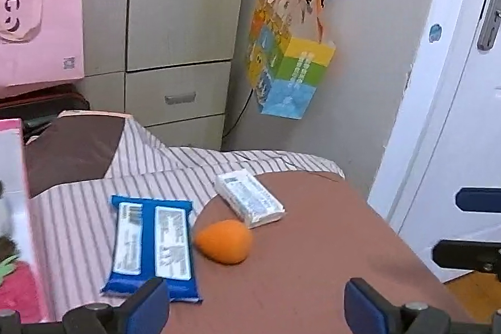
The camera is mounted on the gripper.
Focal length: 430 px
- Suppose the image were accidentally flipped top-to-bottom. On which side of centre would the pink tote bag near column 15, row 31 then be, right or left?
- left
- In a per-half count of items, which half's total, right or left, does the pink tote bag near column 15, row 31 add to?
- left
